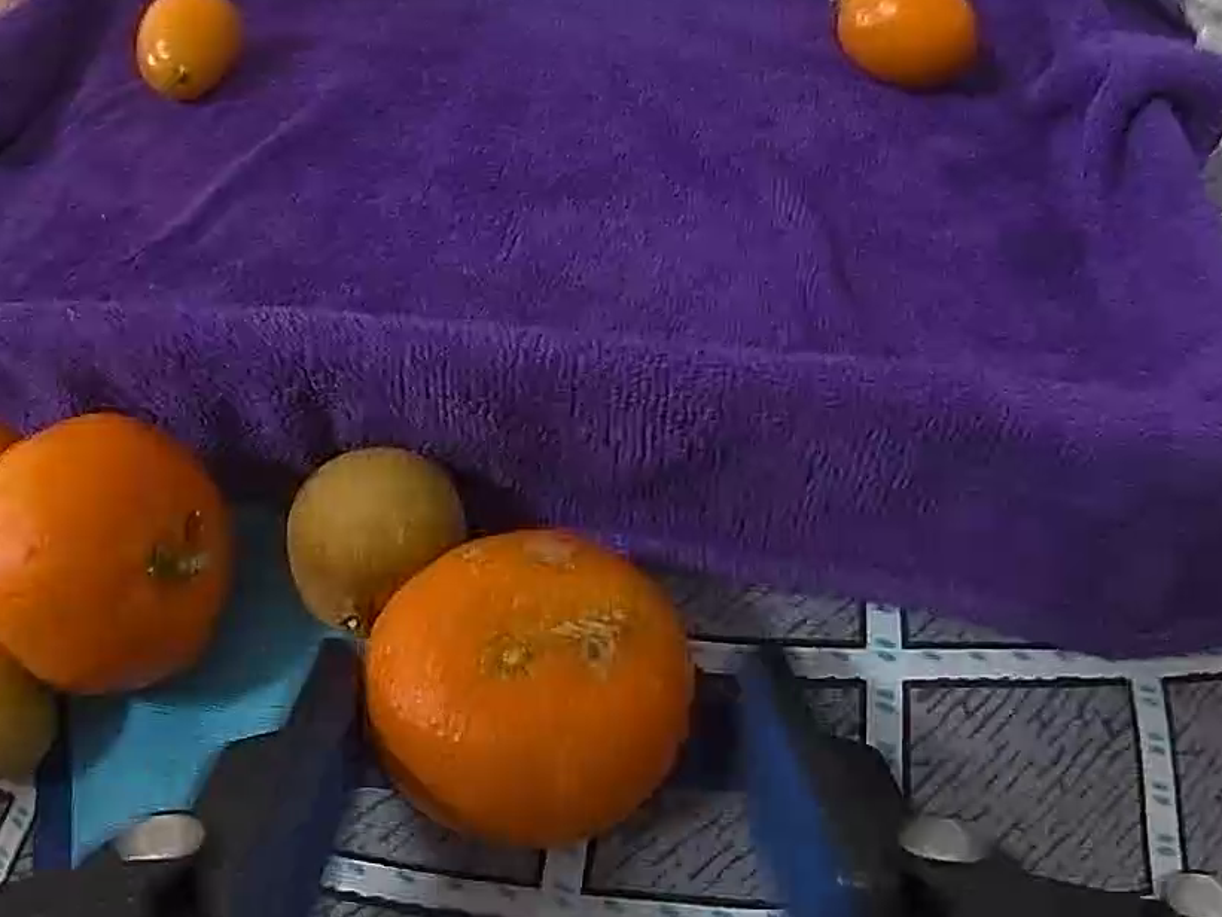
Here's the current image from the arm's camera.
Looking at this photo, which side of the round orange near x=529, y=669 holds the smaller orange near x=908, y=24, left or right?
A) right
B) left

A

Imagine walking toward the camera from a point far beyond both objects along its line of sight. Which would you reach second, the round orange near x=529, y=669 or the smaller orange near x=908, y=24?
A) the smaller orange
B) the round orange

B

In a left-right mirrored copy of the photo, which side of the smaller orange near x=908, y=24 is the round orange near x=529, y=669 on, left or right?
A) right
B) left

A

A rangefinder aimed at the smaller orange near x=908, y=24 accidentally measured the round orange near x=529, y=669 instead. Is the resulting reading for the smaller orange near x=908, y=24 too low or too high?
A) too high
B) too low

B

